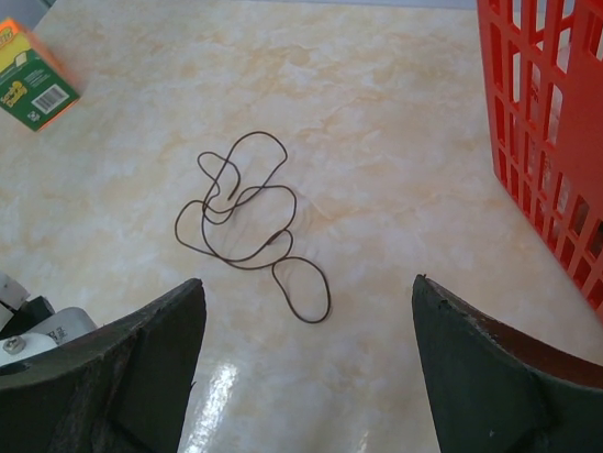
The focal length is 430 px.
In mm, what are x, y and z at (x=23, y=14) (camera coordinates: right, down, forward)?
(-439, -334, 696)

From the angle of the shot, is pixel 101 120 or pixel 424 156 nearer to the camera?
pixel 424 156

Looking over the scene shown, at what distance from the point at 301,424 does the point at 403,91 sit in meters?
0.30

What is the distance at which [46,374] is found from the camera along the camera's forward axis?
0.07 meters

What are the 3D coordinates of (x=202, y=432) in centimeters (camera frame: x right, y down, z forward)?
(-7.4, 15.4, 32.1)

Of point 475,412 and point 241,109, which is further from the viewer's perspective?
point 241,109

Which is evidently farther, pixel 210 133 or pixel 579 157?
pixel 210 133

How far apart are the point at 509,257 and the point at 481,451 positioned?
0.25 meters

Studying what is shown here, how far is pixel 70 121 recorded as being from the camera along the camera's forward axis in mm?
536

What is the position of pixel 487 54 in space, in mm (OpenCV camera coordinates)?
(100, -92, 226)

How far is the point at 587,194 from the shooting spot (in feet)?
0.64

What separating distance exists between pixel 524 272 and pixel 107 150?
1.446 feet

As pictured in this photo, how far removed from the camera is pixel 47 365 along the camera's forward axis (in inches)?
3.09

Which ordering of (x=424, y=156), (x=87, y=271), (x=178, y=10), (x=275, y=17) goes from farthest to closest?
1. (x=178, y=10)
2. (x=275, y=17)
3. (x=87, y=271)
4. (x=424, y=156)

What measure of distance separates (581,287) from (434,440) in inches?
5.40

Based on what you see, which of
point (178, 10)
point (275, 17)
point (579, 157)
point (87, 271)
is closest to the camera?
point (579, 157)

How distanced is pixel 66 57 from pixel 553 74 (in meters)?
0.63

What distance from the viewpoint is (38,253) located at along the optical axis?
1.494 ft

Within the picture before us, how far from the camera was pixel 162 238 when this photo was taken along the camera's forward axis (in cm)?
41.3

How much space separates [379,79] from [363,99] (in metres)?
0.03

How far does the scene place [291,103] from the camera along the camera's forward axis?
17.19 inches

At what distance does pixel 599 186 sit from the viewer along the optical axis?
0.18 meters

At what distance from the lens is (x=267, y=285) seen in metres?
0.36
